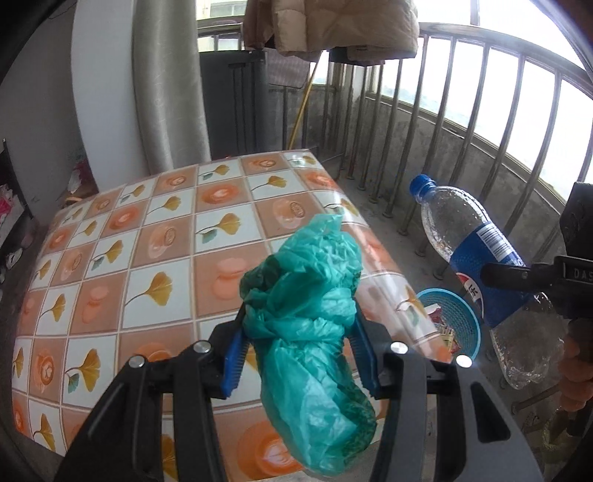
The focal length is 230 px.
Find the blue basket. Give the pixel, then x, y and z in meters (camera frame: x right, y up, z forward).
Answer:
(451, 322), at (0.477, -0.224, 0.556)

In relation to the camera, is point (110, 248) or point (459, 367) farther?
point (110, 248)

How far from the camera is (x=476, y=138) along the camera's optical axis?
61.1 cm

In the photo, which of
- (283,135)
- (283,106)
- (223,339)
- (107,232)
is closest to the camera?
(223,339)

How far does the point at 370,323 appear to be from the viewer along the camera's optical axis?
0.093 m

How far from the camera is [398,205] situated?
1111mm

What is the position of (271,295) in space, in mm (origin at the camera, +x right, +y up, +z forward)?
(-10, -19, 93)

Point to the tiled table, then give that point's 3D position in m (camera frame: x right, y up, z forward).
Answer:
(129, 259), at (-0.239, -0.014, 0.263)

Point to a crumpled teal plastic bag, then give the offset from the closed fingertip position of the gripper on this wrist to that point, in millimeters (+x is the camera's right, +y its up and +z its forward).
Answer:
(307, 315), offset (4, 9, -43)

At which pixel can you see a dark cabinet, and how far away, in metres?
(233, 99), 0.746 metres

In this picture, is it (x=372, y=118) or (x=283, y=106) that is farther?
(x=283, y=106)

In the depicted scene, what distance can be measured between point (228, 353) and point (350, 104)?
1.531 m

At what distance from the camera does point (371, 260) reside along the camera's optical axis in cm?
27.9

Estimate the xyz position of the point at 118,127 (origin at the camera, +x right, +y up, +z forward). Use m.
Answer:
(-0.694, 0.475, 0.583)

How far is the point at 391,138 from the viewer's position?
100.0 centimetres

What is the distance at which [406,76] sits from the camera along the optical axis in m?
0.737

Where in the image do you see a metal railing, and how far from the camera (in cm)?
[463, 122], 59.3 cm

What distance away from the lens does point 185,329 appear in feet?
0.661

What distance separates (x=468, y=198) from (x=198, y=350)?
0.228 m

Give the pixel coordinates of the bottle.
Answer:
[478, 267]

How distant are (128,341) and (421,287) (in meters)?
0.951

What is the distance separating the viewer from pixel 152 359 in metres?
0.172
